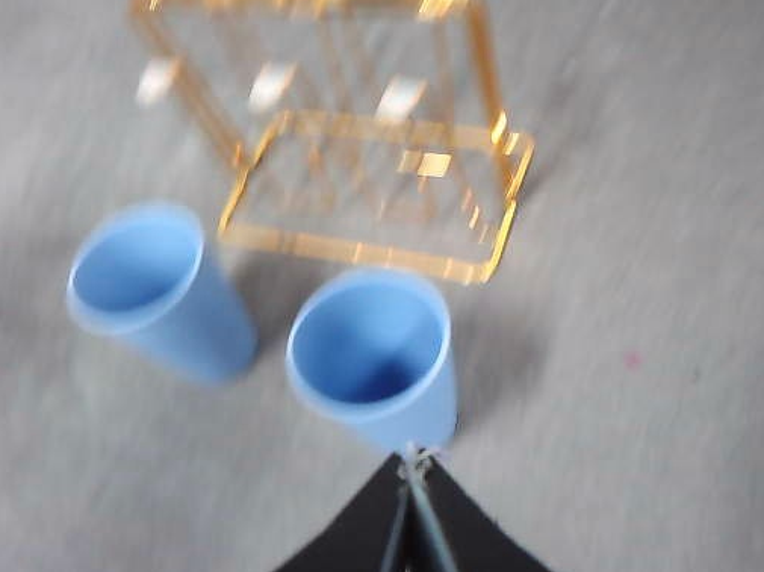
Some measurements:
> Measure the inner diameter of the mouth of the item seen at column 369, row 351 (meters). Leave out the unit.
0.08
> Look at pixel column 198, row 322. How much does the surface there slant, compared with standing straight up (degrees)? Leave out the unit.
6
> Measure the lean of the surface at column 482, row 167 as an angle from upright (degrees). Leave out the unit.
88
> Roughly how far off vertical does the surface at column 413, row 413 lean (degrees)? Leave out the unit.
7
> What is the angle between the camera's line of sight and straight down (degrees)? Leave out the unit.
36
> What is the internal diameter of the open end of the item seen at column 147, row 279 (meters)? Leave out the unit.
0.08
